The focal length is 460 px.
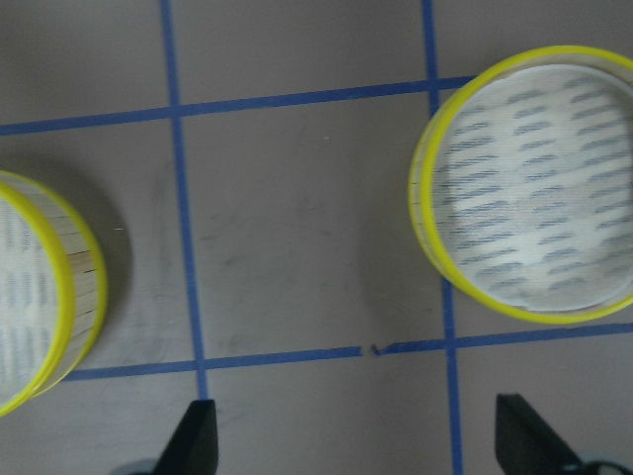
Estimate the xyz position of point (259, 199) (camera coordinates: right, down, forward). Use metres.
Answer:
(-0.058, -0.033, 0.425)

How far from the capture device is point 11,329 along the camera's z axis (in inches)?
16.09

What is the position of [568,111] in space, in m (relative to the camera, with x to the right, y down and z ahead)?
(0.214, -0.107, 0.396)

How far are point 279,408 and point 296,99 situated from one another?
0.292 m

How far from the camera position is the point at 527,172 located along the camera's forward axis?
404 millimetres

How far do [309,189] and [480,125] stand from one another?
161 mm

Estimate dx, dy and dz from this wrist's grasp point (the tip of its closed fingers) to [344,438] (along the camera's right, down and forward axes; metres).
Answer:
(0.011, 0.137, 0.280)

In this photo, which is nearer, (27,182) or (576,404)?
(27,182)

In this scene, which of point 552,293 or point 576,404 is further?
point 576,404

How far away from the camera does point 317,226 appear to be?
0.426 meters

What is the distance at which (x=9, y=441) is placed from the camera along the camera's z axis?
0.447 metres

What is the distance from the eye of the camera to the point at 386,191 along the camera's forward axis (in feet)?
1.392

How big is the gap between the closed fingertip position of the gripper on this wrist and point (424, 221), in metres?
0.232

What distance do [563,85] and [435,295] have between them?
21.4 centimetres

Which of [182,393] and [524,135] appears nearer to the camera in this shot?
[524,135]

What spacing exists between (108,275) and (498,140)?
37.9cm

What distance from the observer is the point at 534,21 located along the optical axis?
41.1cm

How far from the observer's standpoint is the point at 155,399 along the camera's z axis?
441 millimetres

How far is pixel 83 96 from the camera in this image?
0.421m

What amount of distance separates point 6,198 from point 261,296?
22.6 centimetres

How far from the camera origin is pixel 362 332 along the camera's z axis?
43.2 cm

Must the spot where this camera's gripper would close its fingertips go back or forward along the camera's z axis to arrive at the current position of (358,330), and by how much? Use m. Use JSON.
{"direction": "forward", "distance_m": 0.273}

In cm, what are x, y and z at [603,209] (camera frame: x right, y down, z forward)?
(25.3, -2.3, 41.0)

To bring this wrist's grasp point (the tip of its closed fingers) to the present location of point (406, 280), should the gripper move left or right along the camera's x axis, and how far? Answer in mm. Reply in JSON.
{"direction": "right", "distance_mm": 68}

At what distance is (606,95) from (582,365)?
0.247 meters
